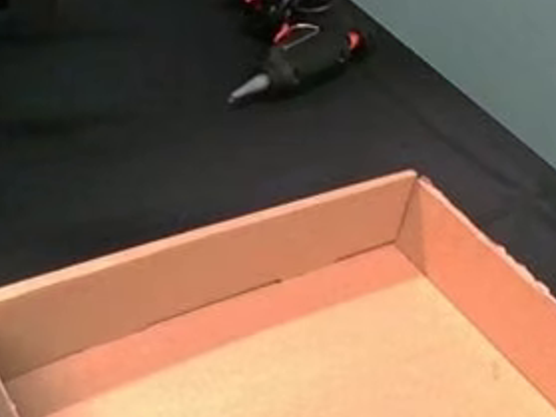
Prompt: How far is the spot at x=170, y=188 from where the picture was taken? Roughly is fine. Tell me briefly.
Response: Looks like 38 centimeters.

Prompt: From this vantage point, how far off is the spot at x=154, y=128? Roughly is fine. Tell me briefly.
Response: 42 centimeters, roughly.

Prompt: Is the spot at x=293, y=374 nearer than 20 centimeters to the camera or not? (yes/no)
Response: No.

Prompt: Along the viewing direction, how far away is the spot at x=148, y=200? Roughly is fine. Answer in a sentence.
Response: The camera is 37 centimeters from the spot at x=148, y=200.

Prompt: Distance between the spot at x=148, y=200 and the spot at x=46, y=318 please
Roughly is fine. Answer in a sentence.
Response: They're about 11 centimeters apart.

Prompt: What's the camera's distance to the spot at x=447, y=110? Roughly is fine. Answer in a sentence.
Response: That's 49 centimeters.

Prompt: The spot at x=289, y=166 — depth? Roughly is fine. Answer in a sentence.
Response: The camera is 41 centimeters from the spot at x=289, y=166.

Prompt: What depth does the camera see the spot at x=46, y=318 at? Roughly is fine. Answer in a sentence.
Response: It's about 27 centimeters away.

